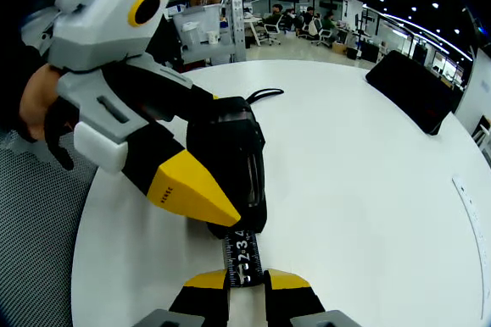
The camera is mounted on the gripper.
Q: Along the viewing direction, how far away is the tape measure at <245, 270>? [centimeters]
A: approx. 11 cm
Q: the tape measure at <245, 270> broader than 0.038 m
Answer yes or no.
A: no
